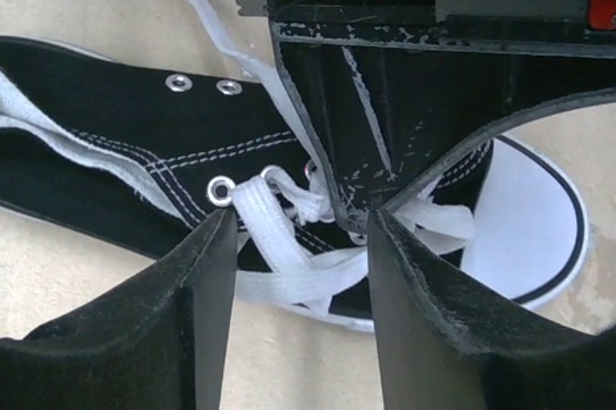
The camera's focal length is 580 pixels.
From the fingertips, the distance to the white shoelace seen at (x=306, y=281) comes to 42 millimetres.
